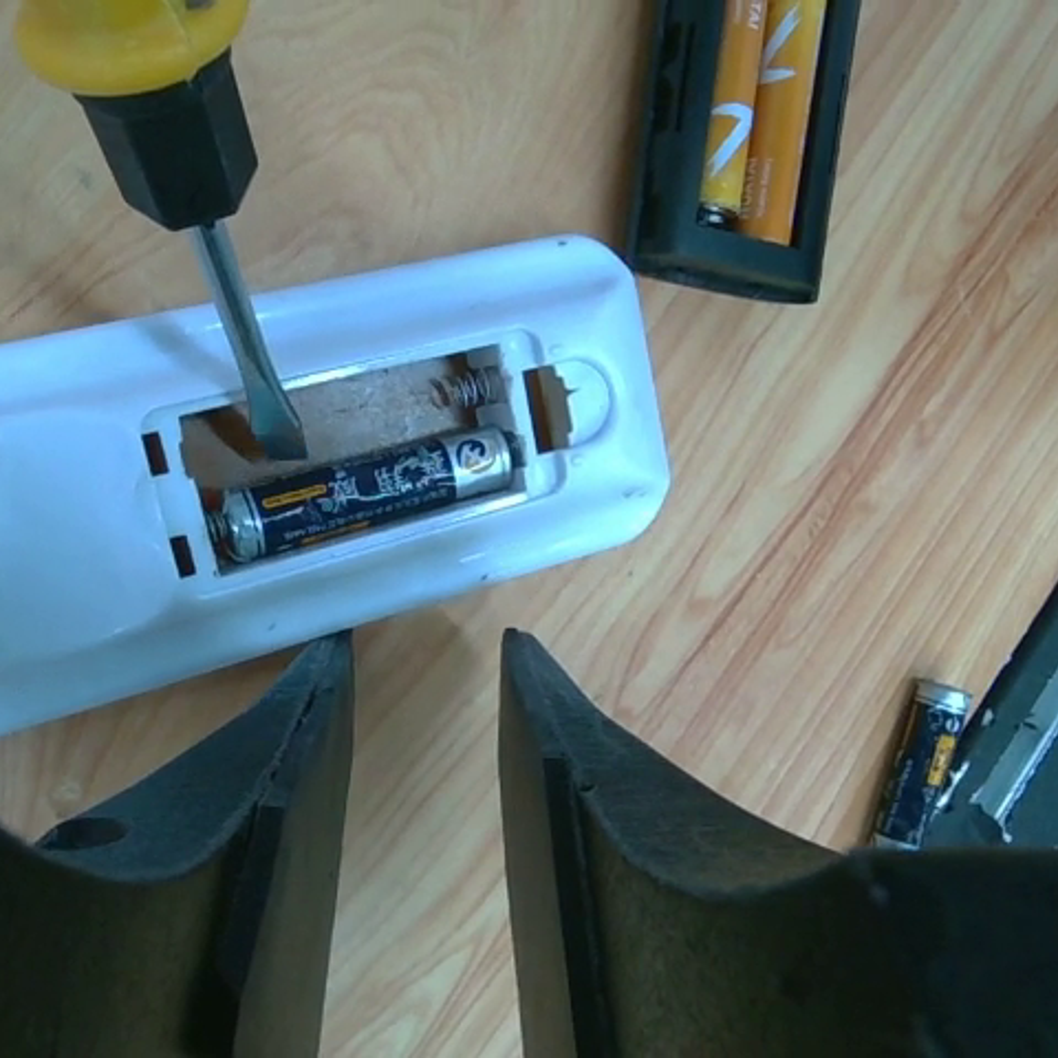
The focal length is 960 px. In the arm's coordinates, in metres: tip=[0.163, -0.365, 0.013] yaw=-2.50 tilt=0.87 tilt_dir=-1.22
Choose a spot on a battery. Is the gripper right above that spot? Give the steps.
Battery: at (371, 490)
Where the gripper would land: (406, 640)
Gap right in the picture ≈ -0.012 m
Gap up in the picture ≈ 0.026 m
Picture right, in the arm's axes = (cos(yaw), sin(yaw)) = (cos(-2.50), sin(-2.50)) = (-0.801, -0.598)
Picture up, in the arm's axes = (-sin(yaw), cos(yaw)) = (0.598, -0.801)
Move = gap right · picture right + gap up · picture up = -0.012 · (-0.801, -0.598) + 0.026 · (0.598, -0.801) = (0.025, -0.014) m
Target = tip + move = (0.163, -0.365) + (0.025, -0.014) = (0.188, -0.379) m
Length of the move = √(0.025² + (-0.014)²) = 0.029 m
Lined up (within 0.02 m)? 0.029 ≥ 0.02, so no
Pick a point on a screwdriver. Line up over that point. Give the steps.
Screwdriver: at (131, 54)
Where the gripper would land: (406, 640)
Gap right in the picture ≈ -0.045 m
Gap up in the picture ≈ 0.060 m
Picture right, in the arm's axes = (cos(yaw), sin(yaw)) = (cos(-2.50), sin(-2.50)) = (-0.801, -0.598)
Picture up, in the arm's axes = (-sin(yaw), cos(yaw)) = (0.598, -0.801)
Move = gap right · picture right + gap up · picture up = -0.045 · (-0.801, -0.598) + 0.060 · (0.598, -0.801) = (0.072, -0.021) m
Target = tip + move = (0.163, -0.365) + (0.072, -0.021) = (0.235, -0.386) m
Length of the move = √(0.072² + (-0.021)²) = 0.075 m
Lined up to begin with (within 0.02 m)? 0.075 ≥ 0.02, so no
